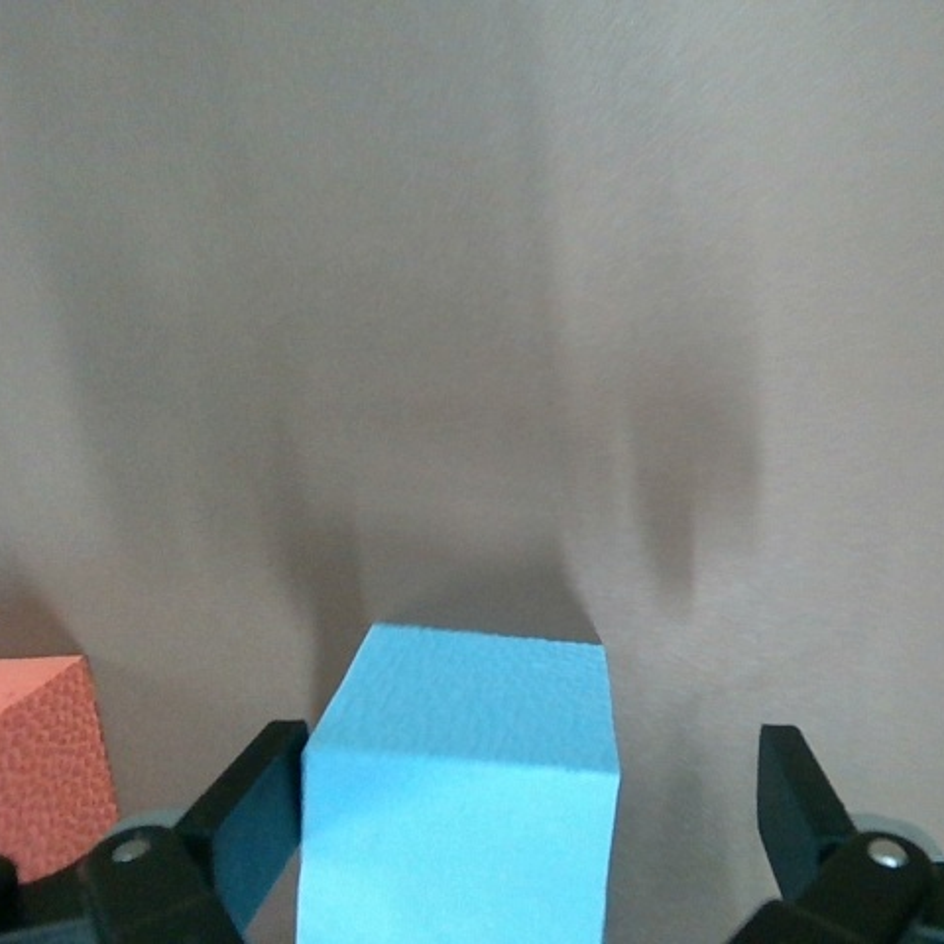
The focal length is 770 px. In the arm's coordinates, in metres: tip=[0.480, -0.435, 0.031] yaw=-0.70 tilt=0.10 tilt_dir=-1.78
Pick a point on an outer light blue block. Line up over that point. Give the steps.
Outer light blue block: at (463, 789)
Going straight down, the gripper lands at: (534, 768)
Offset right in the picture ≈ -0.013 m
Offset up in the picture ≈ 0.010 m (as if seen from straight overhead; perspective puts the point's pixel below the landing spot)
Picture right, in the arm's axes = (cos(yaw), sin(yaw)) = (cos(-0.70), sin(-0.70)) = (0.765, -0.644)
Picture up, in the arm's axes = (-sin(yaw), cos(yaw)) = (0.644, 0.765)
Move = offset right * picture right + offset up * picture up = -0.013 * (0.765, -0.644) + 0.010 * (0.644, 0.765) = (-0.004, 0.016) m
New position = tip + move = (0.480, -0.435) + (-0.004, 0.016) = (0.476, -0.419) m
Length of the move = sqrt((-0.004)^2 + 0.016^2) = 0.016 m
Lined up already (within 0.02 m)? 0.016 < 0.02, so yes
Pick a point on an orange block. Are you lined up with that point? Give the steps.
Orange block: at (16, 756)
Going straight down, the gripper lands at: (534, 768)
Offset right in the picture ≈ -0.115 m
Offset up in the picture ≈ 0.003 m
Picture right, in the arm's axes = (cos(yaw), sin(yaw)) = (cos(-0.70), sin(-0.70)) = (0.765, -0.644)
Picture up, in the arm's axes = (-sin(yaw), cos(yaw)) = (0.644, 0.765)
Move = offset right * picture right + offset up * picture up = -0.115 * (0.765, -0.644) + 0.003 * (0.644, 0.765) = (-0.086, 0.076) m
New position = tip + move = (0.480, -0.435) + (-0.086, 0.076) = (0.394, -0.359) m
Length of the move = sqrt((-0.086)^2 + 0.076^2) = 0.115 m
Lined up (within 0.02 m)? 0.115 >= 0.02, so no
